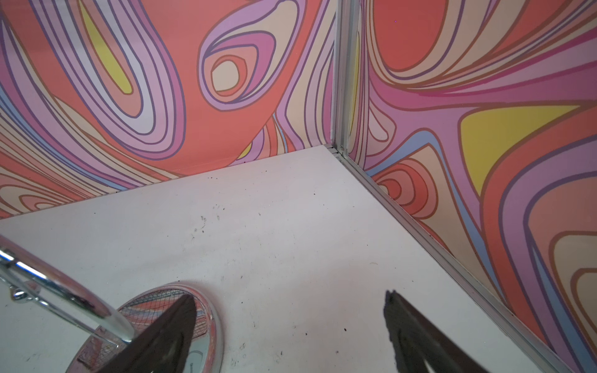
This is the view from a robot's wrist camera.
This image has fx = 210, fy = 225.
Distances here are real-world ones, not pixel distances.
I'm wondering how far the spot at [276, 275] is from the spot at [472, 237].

0.272m.

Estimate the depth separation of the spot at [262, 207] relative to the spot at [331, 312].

0.146m.

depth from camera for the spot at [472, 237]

0.286m.

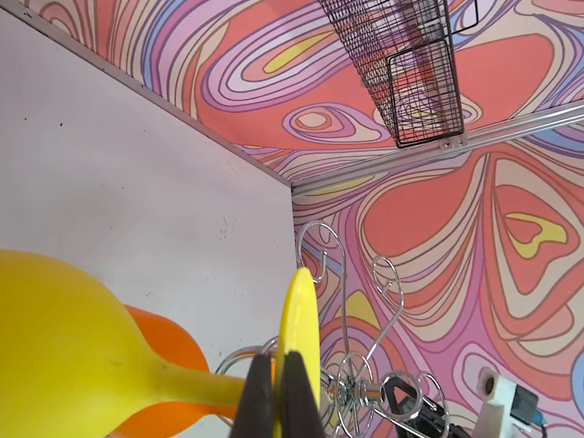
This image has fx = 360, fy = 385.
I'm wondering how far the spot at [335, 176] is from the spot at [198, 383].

0.935m.

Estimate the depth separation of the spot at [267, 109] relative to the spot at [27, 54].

0.315m.

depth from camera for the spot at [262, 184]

0.896m.

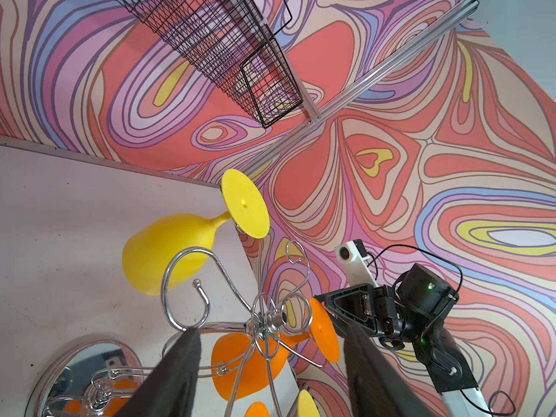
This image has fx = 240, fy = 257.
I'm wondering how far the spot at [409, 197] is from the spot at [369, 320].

0.489m.

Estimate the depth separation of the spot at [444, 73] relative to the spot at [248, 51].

0.212m.

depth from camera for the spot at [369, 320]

0.356m.

